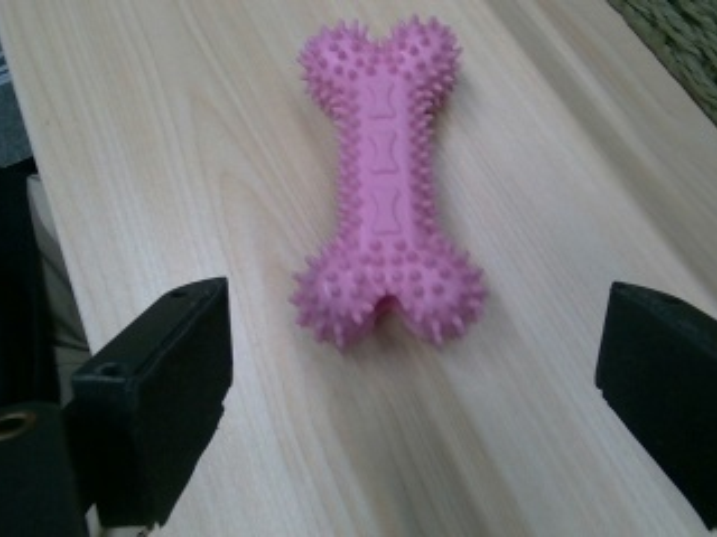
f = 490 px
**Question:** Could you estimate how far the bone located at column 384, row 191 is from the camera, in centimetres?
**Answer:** Maybe 15 centimetres.

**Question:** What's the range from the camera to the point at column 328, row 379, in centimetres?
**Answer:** It's about 16 centimetres away.

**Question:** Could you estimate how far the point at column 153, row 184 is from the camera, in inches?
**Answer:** Around 8 inches.

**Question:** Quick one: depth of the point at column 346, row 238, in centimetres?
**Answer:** It's about 15 centimetres away.

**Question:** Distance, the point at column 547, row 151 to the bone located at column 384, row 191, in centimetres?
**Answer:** They're about 7 centimetres apart.

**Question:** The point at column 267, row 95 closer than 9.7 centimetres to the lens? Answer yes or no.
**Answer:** no

